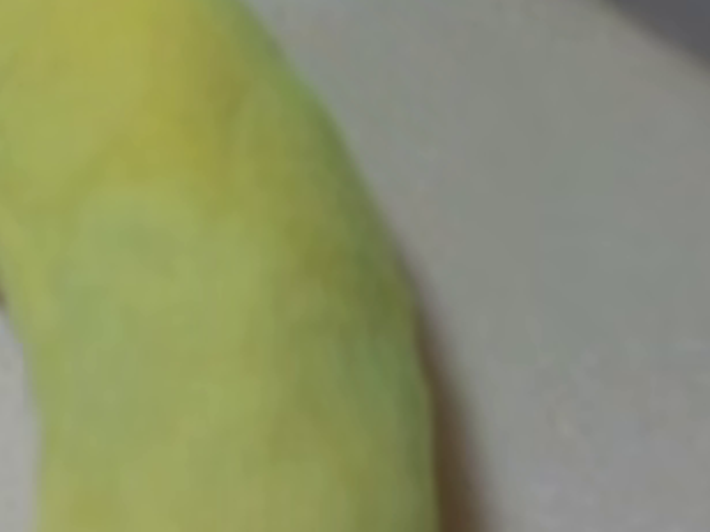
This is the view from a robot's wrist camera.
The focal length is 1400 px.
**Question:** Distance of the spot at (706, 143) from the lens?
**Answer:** The depth is 7.7 inches.

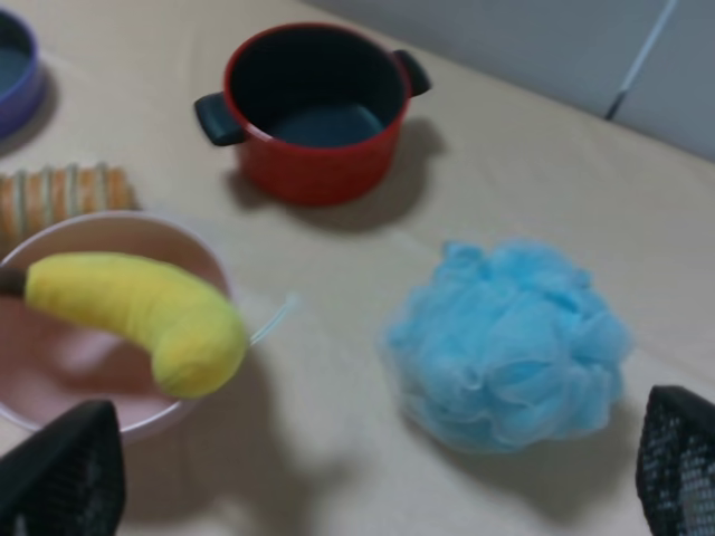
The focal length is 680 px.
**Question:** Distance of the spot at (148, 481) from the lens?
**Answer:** The depth is 16.6 inches.

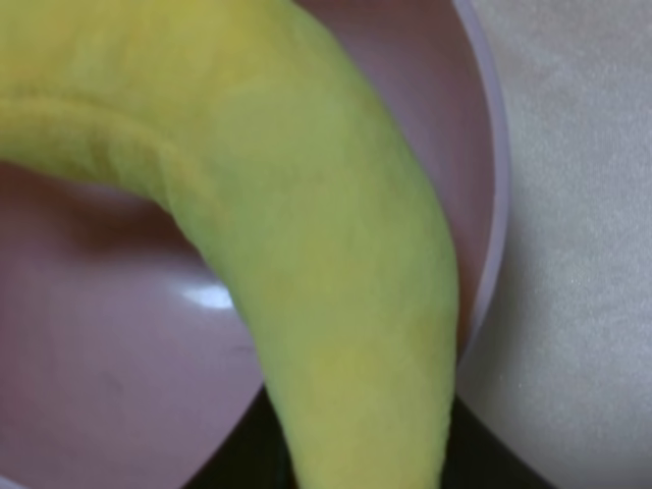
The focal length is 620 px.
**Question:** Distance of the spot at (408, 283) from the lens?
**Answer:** The depth is 4.0 inches.

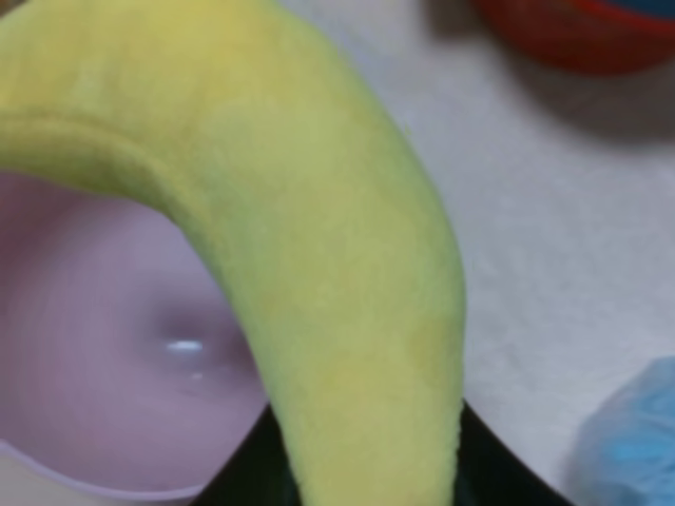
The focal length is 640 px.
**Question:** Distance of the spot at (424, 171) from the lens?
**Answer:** The depth is 11.2 inches.

